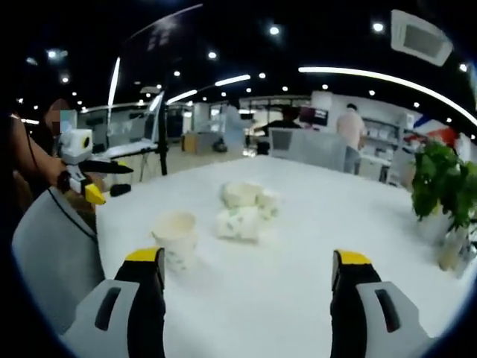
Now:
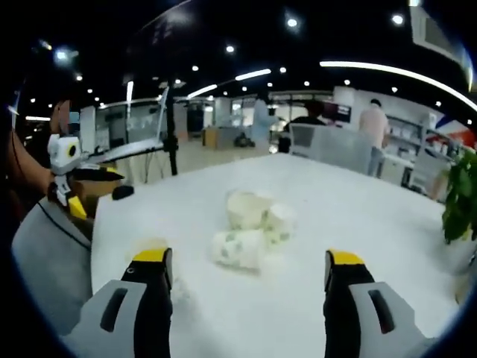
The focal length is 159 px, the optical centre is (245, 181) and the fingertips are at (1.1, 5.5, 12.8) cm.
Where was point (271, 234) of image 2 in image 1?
[263, 211]
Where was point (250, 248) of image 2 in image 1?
[249, 222]
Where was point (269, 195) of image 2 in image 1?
[259, 185]
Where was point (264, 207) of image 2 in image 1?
[257, 192]
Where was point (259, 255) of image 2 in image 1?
[256, 228]
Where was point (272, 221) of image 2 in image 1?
[263, 201]
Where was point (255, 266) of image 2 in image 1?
[254, 237]
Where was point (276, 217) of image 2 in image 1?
[266, 196]
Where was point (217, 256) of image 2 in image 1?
[221, 231]
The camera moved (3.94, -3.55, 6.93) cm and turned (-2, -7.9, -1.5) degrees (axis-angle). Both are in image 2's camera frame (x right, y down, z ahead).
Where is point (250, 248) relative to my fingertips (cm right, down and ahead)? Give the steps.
Same point in image 1: (249, 222)
Lens distortion: too large to triangulate
Depth ≈ 21.5 cm
Right of the camera ≈ 0.7 cm
Down from the camera ≈ 9.7 cm
Offset = (right, down, depth) − fingertips = (0.7, 9.7, 21.5) − (1.1, 5.5, 12.8) = (-0.4, 4.2, 8.7) cm
Between the fingers? no
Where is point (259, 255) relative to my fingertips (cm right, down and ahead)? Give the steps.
Same point in image 1: (256, 228)
Lens distortion: too large to triangulate
Depth ≈ 21.5 cm
Right of the camera ≈ 2.1 cm
Down from the camera ≈ 10.9 cm
Offset = (right, down, depth) − fingertips = (2.1, 10.9, 21.5) − (1.1, 5.5, 12.8) = (1.0, 5.4, 8.7) cm
Between the fingers? no
